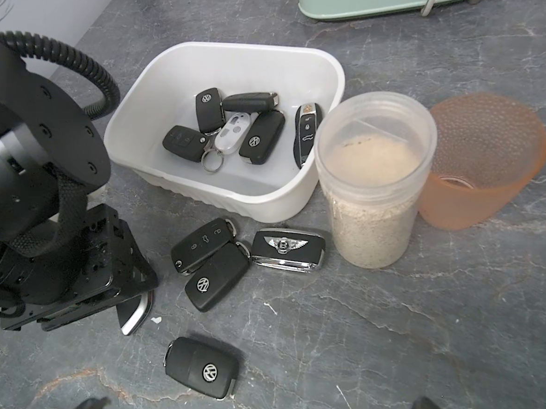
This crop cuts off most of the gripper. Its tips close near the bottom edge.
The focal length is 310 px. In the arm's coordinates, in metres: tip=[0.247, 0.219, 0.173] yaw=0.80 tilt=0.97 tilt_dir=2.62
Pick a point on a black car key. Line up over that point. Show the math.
Black car key: pixel (199, 366)
Spot straight below the gripper: (331, 399)
Offset right in the picture ≈ -0.103 m
Offset up in the picture ≈ 0.021 m
Picture right, in the arm's axes = (cos(yaw), sin(yaw)) = (cos(0.80), sin(0.80)) = (0.697, 0.717)
Picture up, in the arm's axes = (-sin(yaw), cos(yaw)) = (-0.717, 0.697)
Move = offset right × picture right + offset up × picture up = -0.103 × (0.697, 0.717) + 0.021 × (-0.717, 0.697) = (-0.087, -0.059) m
Goal = tip + move = (0.247, 0.219) + (-0.087, -0.059) = (0.160, 0.160) m
Distance to move = √((-0.087)² + (-0.059)²) = 0.105 m
Already lined up (within 0.02 m)? 0.105 ≥ 0.02, so no
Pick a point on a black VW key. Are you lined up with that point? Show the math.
Black VW key: pixel (215, 279)
Spot straight below the gripper: (331, 399)
Offset right in the picture ≈ -0.096 m
Offset up in the picture ≈ 0.091 m
Picture right, in the arm's axes = (cos(yaw), sin(yaw)) = (cos(0.80), sin(0.80)) = (0.697, 0.717)
Picture up, in the arm's axes = (-sin(yaw), cos(yaw)) = (-0.717, 0.697)
Move = offset right × picture right + offset up × picture up = -0.096 × (0.697, 0.717) + 0.091 × (-0.717, 0.697) = (-0.132, -0.005) m
Goal = tip + move = (0.247, 0.219) + (-0.132, -0.005) = (0.115, 0.214) m
Distance to move = √((-0.132)² + (-0.005)²) = 0.132 m
Lined up (within 0.02 m)? 0.132 ≥ 0.02, so no
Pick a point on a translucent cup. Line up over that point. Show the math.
Translucent cup: pixel (376, 136)
Spot straight below the gripper: (331, 399)
Offset right in the picture ≈ 0.052 m
Offset up in the picture ≈ 0.124 m
Picture right, in the arm's axes = (cos(yaw), sin(yaw)) = (cos(0.80), sin(0.80)) = (0.697, 0.717)
Picture up, in the arm's axes = (-sin(yaw), cos(yaw)) = (-0.717, 0.697)
Move = offset right × picture right + offset up × picture up = 0.052 × (0.697, 0.717) + 0.124 × (-0.717, 0.697) = (-0.053, 0.124) m
Goal = tip + move = (0.247, 0.219) + (-0.053, 0.124) = (0.194, 0.343) m
Distance to move = √((-0.053)² + 0.124²) = 0.135 m
Already lined up (within 0.02 m)? 0.135 ≥ 0.02, so no
